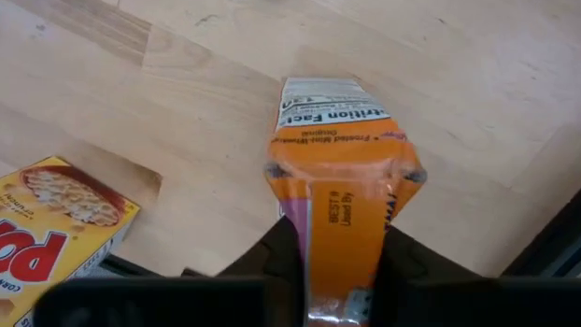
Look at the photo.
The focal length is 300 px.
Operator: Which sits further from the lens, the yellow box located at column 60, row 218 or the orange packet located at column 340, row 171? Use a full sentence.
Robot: Of the orange packet located at column 340, row 171 and the yellow box located at column 60, row 218, the one with the larger depth is the yellow box.
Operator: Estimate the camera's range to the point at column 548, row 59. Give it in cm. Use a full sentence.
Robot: From the viewpoint of this photo, the point at column 548, row 59 is 16 cm away.
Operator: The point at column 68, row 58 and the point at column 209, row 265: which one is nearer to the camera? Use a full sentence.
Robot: The nearer to the camera, of the point at column 68, row 58 and the point at column 209, row 265, is the point at column 68, row 58.
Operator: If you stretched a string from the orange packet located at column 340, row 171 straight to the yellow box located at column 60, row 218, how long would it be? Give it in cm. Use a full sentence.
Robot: The estimated distance from the yellow box located at column 60, row 218 to the orange packet located at column 340, row 171 is 19 cm.
